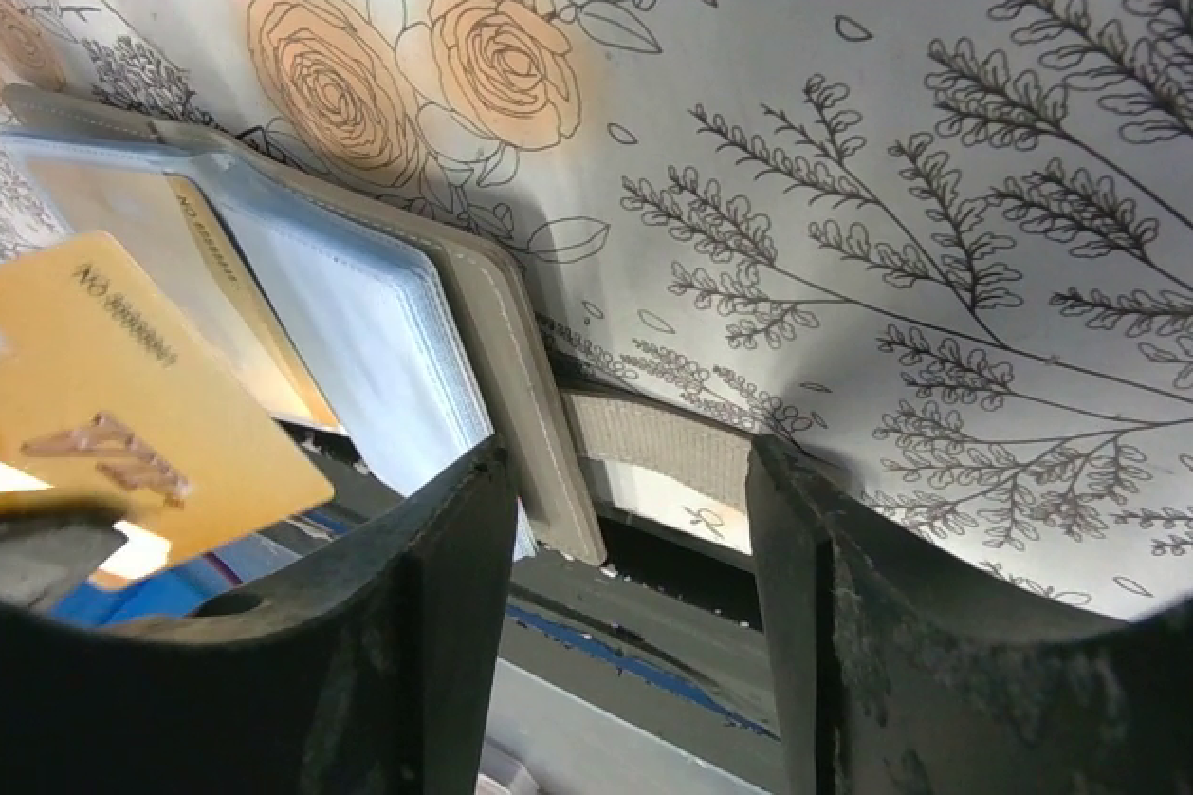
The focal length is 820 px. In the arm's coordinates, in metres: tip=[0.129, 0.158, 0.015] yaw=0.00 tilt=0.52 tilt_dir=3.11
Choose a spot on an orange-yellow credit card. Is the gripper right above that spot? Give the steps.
Orange-yellow credit card: at (33, 388)
Spot straight below the gripper: (665, 399)
Gap right in the image ≈ -0.102 m
Gap up in the image ≈ 0.007 m
Image right, in the arm's axes = (cos(yaw), sin(yaw)) = (cos(0.00), sin(0.00)) = (1.000, 0.000)
Image up, in the arm's axes = (-sin(yaw), cos(yaw)) = (0.000, 1.000)
Move = gap right * image right + gap up * image up = -0.102 * (1.000, 0.000) + 0.007 * (0.000, 1.000) = (-0.102, 0.007) m
Target = tip + move = (0.129, 0.158) + (-0.102, 0.007) = (0.027, 0.165) m
Length of the move = sqrt((-0.102)^2 + 0.007^2) = 0.102 m
Lined up (within 0.02 m)? 0.102 >= 0.02, so no
